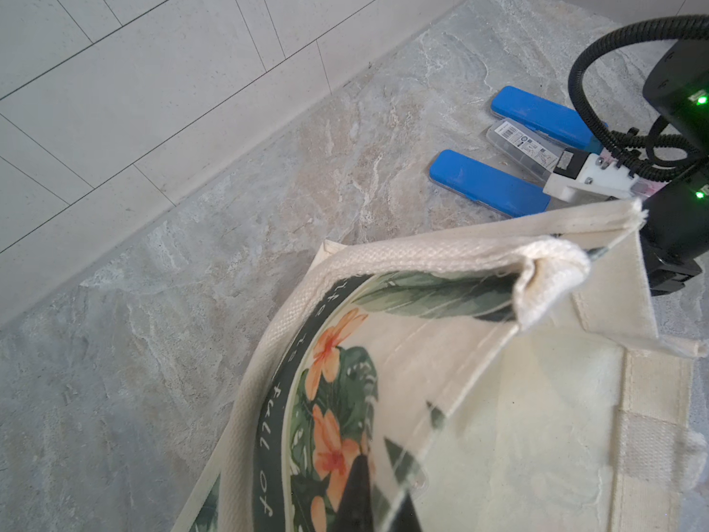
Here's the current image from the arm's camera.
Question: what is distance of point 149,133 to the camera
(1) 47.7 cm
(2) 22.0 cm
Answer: (1)

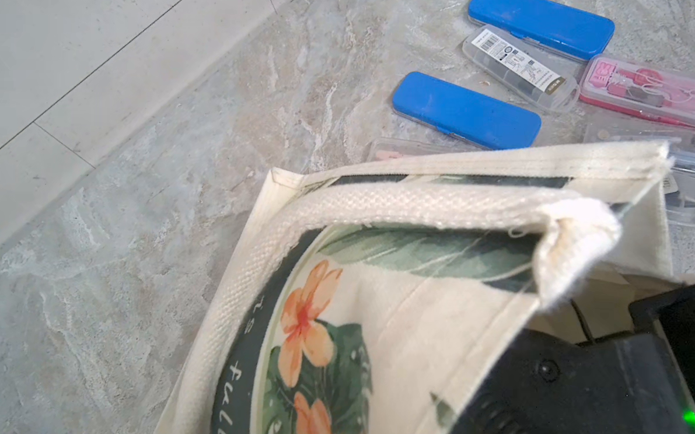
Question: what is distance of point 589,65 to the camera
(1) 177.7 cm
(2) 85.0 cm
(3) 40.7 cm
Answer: (3)

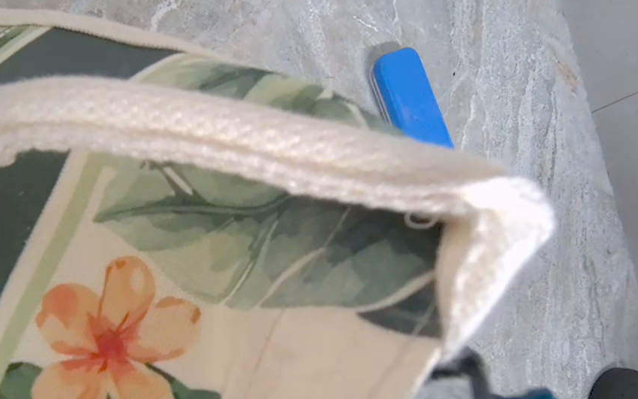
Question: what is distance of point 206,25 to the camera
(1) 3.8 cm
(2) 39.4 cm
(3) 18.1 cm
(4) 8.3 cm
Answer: (2)

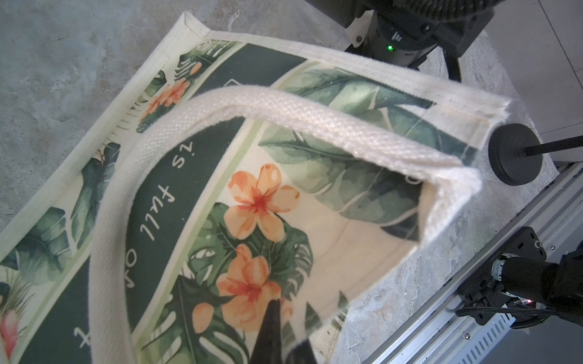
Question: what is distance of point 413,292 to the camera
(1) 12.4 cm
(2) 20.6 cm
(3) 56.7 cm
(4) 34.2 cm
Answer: (4)

